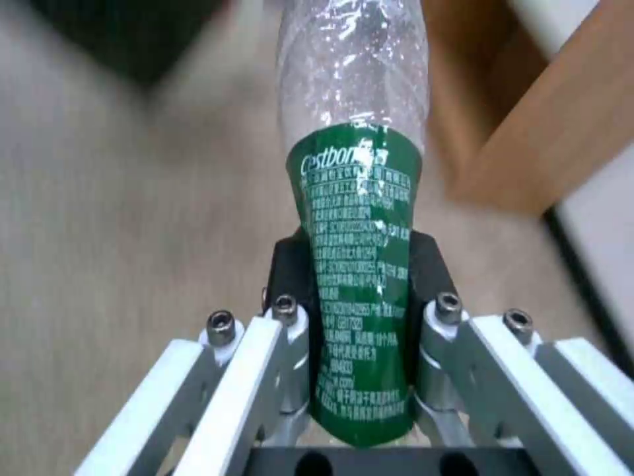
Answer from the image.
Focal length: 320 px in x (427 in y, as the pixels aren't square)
The spot at pixel (12, 371) lies at roughly 311 millimeters from the camera.
The distance from the spot at pixel (222, 226) to the spot at pixel (34, 422) is 256 millimeters.
Checking the spot at pixel (34, 422) against the spot at pixel (222, 226), the farther from the camera turns out to be the spot at pixel (222, 226).
In this image, the depth of the spot at pixel (67, 69) is roughly 484 millimeters.
Between the spot at pixel (12, 371) and the spot at pixel (14, 402), the distance is 24 millimeters.
